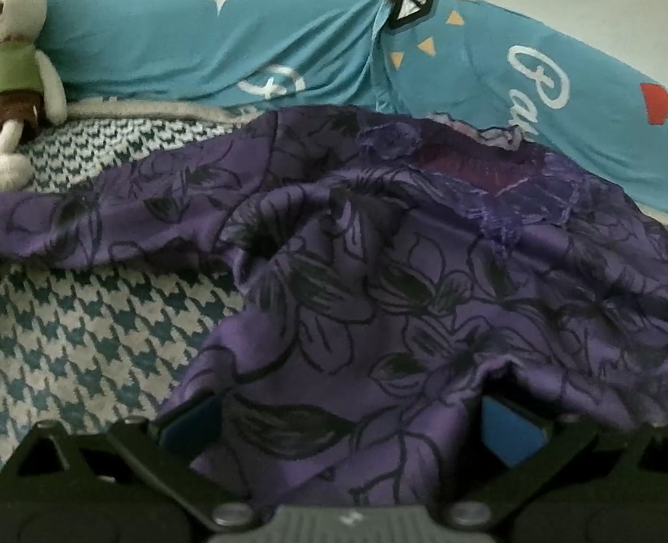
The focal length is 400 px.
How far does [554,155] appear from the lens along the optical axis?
387 mm

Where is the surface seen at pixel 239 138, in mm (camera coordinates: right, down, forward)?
(-72, -102, 291)

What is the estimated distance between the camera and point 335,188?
24.7cm

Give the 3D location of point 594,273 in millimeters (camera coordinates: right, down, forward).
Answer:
(194, -2, 255)

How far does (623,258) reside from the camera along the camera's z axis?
246 millimetres

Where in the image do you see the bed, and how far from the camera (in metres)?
[73,338], 0.197 metres

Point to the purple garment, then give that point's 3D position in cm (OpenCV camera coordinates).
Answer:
(396, 306), at (3.7, 2.1, 23.7)

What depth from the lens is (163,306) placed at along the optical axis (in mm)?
226

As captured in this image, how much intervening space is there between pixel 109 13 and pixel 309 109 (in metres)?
0.337

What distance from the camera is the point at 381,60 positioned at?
15.19 inches

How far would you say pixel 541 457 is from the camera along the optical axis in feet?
0.234

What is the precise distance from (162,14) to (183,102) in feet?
0.407

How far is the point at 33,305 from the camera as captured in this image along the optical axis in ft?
0.690

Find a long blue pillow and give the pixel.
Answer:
[288,41]

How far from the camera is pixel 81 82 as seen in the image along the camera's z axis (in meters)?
0.412

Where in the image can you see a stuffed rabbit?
(8,74)

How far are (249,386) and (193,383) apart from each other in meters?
0.023

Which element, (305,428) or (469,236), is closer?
(305,428)

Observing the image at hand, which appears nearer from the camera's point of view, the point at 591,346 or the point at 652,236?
the point at 591,346

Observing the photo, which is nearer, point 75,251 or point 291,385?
point 291,385

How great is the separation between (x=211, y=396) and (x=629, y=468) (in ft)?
0.403
